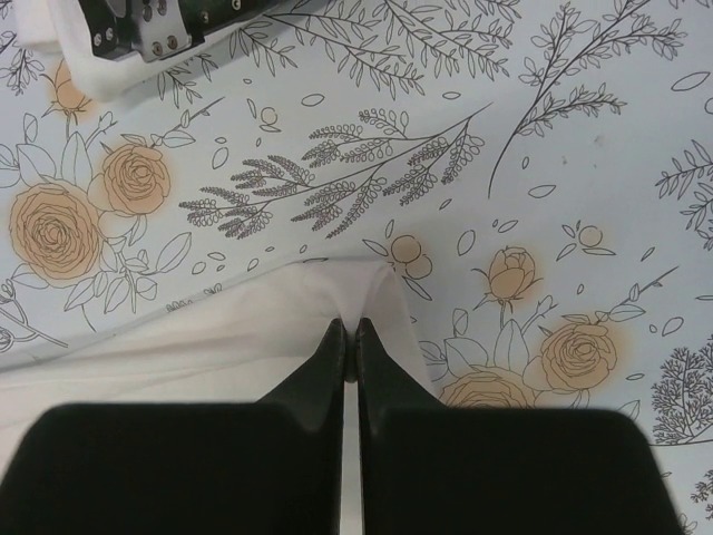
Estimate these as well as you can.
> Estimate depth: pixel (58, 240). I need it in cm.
around 17.0 centimeters
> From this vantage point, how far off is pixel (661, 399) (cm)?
around 15.8 centimeters
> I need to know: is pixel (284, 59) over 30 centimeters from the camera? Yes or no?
no
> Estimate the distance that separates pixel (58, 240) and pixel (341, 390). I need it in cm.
around 14.5 centimeters
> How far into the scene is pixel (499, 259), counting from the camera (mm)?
around 155 millimeters
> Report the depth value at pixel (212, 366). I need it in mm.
around 171 millimeters
